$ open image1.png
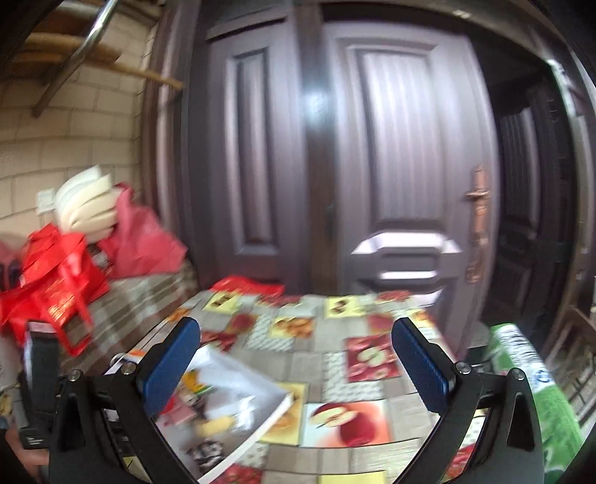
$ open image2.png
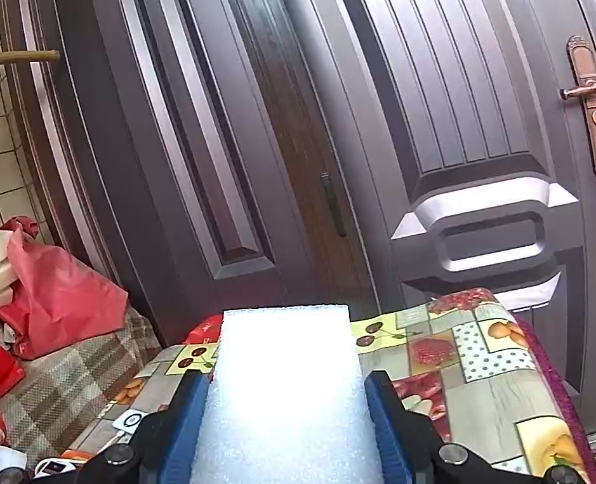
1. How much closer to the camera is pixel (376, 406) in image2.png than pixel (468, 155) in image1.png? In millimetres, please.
642 millimeters
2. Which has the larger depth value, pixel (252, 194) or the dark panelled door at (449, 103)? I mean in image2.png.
Pixel (252, 194)
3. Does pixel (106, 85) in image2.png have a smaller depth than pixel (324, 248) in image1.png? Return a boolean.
False
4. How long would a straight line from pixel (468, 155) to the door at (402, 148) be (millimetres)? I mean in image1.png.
Around 335 millimeters
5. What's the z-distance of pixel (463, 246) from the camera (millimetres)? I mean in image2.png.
Around 943 millimeters
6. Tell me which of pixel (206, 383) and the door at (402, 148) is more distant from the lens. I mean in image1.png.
The door at (402, 148)
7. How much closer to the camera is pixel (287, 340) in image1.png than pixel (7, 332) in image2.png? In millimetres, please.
195 millimeters
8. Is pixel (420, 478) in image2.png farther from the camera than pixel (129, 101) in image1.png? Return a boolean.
False
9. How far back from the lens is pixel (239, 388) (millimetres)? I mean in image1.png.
Around 413 millimeters
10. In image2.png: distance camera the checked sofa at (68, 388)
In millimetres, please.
Around 750 millimeters
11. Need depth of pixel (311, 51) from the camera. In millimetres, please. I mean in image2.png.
Around 907 millimeters
